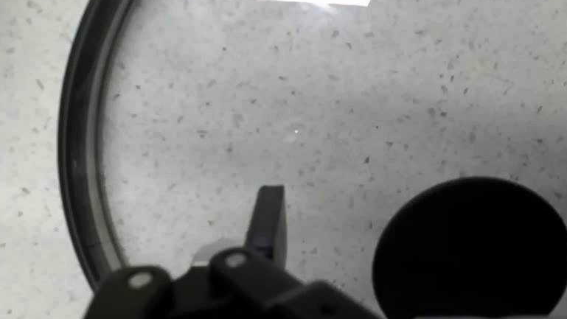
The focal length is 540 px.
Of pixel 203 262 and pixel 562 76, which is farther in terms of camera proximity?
pixel 203 262

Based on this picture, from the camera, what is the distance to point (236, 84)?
0.21m

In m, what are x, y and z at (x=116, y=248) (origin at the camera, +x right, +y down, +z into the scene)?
(-0.069, 0.037, 0.234)

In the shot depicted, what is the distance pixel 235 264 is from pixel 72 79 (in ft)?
0.40

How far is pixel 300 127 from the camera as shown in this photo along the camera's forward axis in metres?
0.21

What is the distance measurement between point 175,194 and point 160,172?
1.1 cm

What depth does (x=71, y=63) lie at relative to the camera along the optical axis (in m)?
0.20

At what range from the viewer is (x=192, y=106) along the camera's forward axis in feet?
0.70

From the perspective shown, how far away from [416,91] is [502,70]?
0.03 metres

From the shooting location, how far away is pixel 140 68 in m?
0.21

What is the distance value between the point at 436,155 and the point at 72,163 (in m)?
0.14

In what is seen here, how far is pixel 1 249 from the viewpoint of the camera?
23.9 cm

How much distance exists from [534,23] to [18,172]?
0.690ft

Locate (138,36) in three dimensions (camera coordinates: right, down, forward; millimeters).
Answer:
(-54, -46, 205)

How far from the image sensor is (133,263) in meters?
0.24

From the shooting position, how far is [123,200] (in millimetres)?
228

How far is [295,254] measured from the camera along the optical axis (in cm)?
23.4

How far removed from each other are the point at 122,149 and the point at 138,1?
58mm

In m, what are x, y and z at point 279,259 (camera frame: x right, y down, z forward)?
(-0.001, 0.025, 0.137)

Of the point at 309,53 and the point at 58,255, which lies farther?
the point at 58,255
